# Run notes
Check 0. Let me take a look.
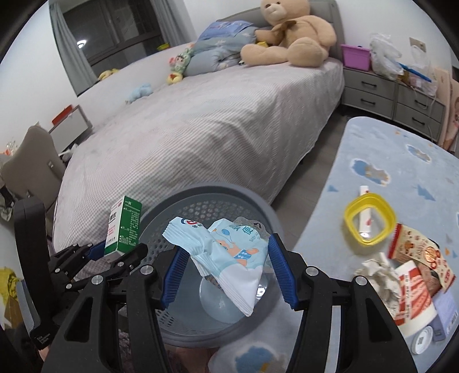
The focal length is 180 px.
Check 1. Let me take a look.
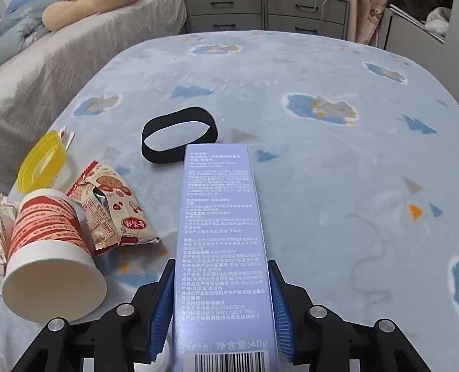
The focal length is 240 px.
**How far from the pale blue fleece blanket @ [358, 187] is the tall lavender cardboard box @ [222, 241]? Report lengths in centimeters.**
13.0

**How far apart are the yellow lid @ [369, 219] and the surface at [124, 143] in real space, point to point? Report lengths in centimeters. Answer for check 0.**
62.9

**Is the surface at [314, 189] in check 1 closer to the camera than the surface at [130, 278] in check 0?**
No

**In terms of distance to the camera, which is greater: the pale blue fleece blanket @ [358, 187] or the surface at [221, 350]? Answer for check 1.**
pale blue fleece blanket @ [358, 187]

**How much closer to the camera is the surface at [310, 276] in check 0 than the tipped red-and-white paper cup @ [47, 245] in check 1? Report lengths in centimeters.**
3.0

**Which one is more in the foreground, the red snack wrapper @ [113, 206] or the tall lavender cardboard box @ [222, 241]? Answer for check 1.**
tall lavender cardboard box

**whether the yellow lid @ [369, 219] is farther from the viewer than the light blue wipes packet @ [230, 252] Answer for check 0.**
Yes

